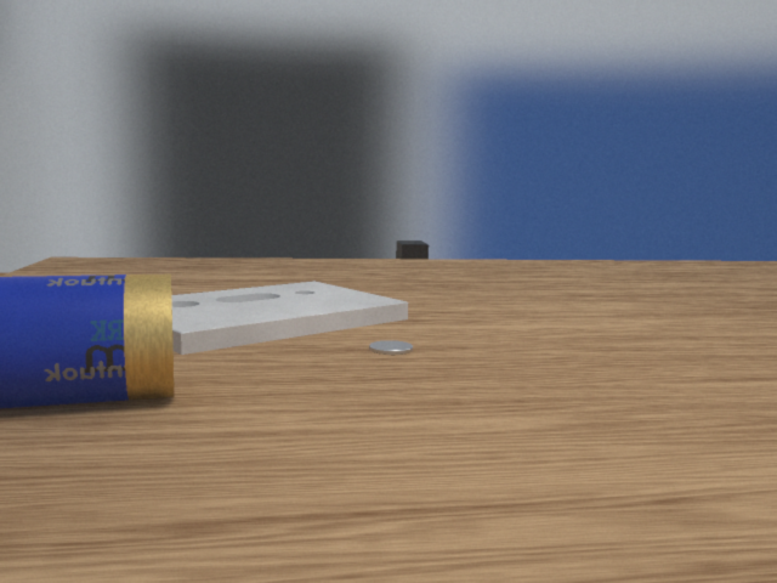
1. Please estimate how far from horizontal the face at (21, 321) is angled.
60°
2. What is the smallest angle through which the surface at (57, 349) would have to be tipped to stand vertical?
5°
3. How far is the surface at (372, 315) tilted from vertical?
0°
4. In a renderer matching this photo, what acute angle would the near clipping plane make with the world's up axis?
9°
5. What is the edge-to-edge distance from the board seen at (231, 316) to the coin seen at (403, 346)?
0.037 m
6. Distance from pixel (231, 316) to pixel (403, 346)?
0.087 m
